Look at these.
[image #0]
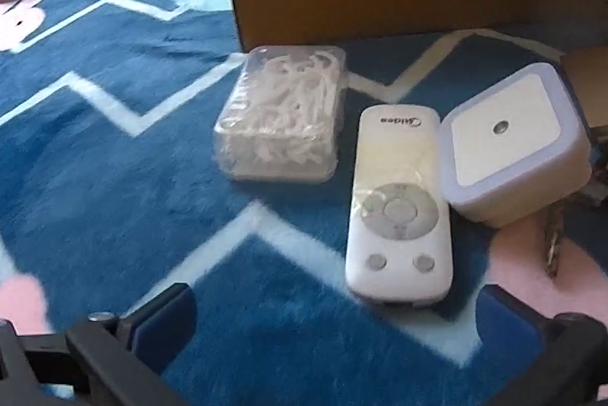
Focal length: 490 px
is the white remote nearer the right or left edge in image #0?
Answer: right
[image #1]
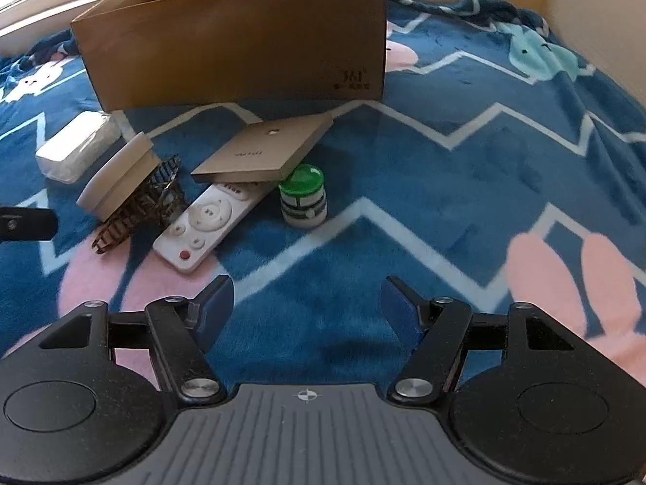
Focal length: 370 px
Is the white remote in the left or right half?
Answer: left
